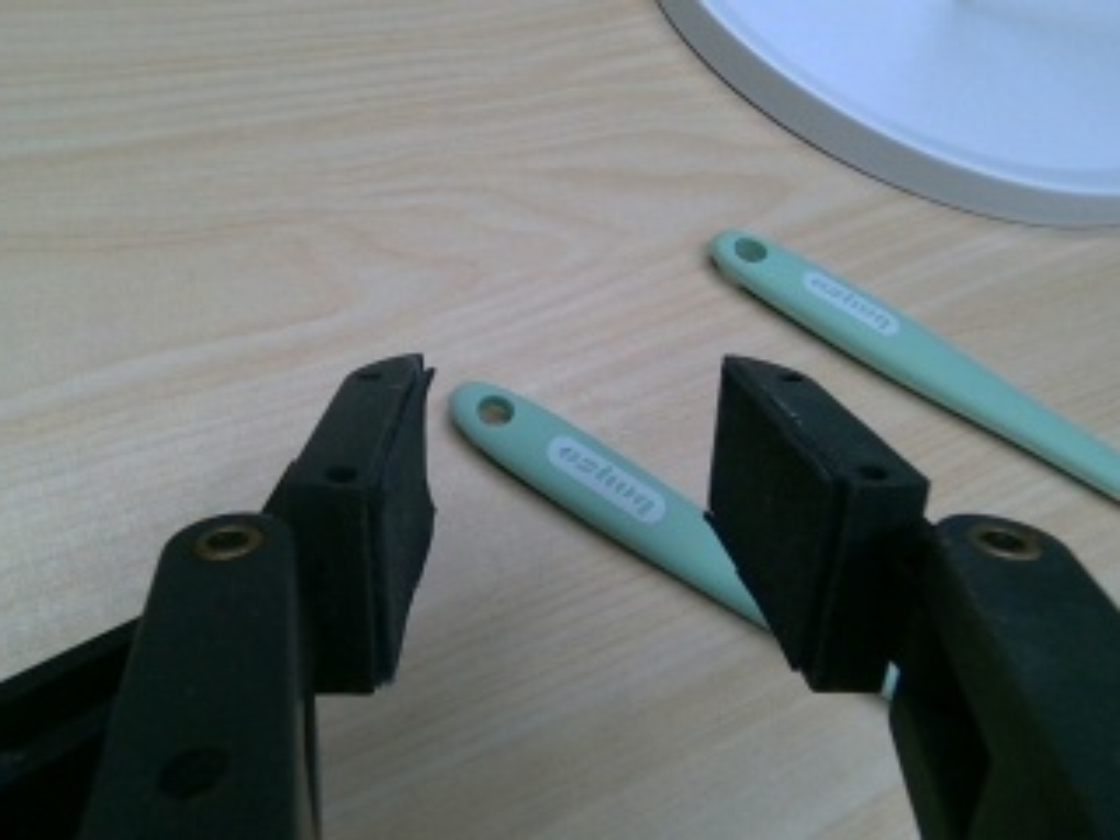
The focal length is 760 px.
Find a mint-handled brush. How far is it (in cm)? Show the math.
Location: (596, 477)
Edges: (600, 529), (638, 470)
Apparent span = sqrt((638 - 600)**2 + (529 - 470)**2) = 70 px
Real span ~ 1.3 cm
Distance from the camera = focal length * real span / apparent span = 760 * 1.3 / 70 = 14.1 cm
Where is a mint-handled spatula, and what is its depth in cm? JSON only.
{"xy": [904, 344], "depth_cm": 17.1}
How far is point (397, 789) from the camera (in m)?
0.11
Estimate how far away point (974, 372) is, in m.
0.17
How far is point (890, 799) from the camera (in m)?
0.13
